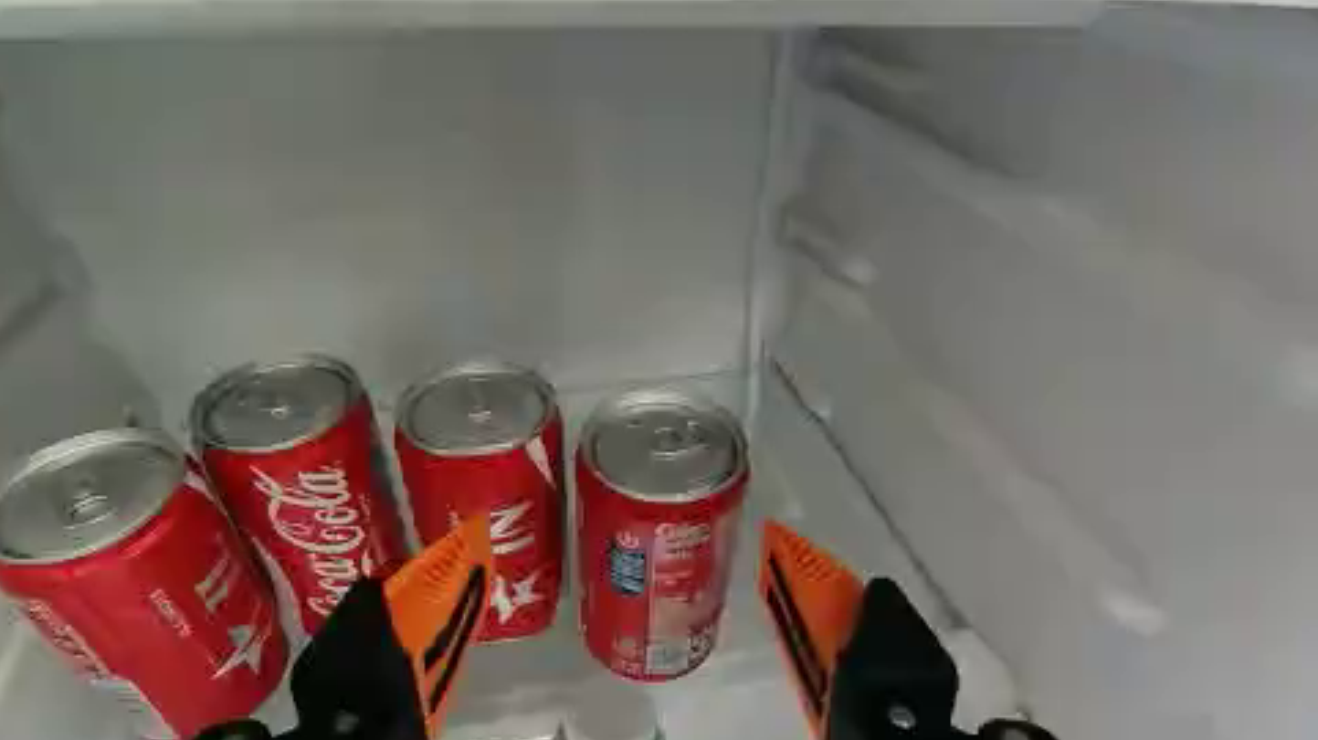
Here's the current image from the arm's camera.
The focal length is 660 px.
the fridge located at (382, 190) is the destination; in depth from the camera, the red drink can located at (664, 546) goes farther
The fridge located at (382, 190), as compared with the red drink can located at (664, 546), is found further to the left in the image.
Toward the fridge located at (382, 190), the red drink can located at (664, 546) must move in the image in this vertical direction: up.
